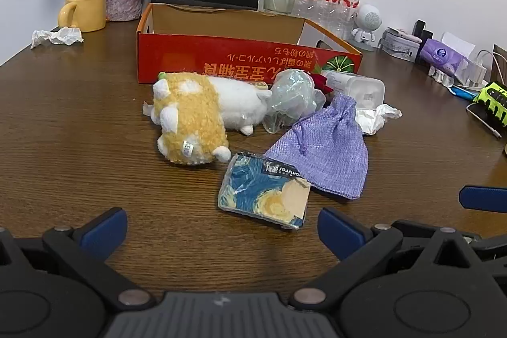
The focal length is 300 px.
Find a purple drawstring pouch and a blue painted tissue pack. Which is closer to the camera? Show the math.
Purple drawstring pouch: at (325, 148), depth ~ 29.7 cm
Blue painted tissue pack: at (264, 192), depth ~ 22.0 cm
Depths: 22.0 < 29.7
Answer: blue painted tissue pack
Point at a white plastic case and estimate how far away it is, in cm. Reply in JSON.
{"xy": [361, 90], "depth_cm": 34.9}
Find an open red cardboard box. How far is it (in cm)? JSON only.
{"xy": [245, 59], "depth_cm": 38.8}
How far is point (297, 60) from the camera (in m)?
0.400
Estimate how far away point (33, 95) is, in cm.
33.6
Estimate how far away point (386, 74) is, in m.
0.602
